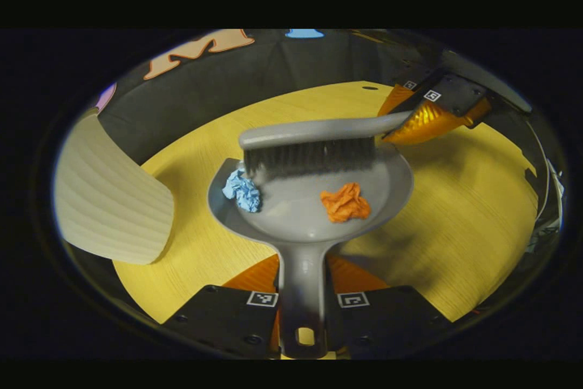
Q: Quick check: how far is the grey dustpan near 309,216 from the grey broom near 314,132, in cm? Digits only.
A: 9.4
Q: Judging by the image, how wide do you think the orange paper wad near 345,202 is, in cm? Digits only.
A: 4.2
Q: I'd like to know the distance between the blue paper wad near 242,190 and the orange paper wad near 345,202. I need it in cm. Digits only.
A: 11.3
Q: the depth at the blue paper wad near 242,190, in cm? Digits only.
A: 18.1
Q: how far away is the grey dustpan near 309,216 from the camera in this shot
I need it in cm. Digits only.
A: 17.4
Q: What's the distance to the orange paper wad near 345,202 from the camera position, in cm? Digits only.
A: 16.6
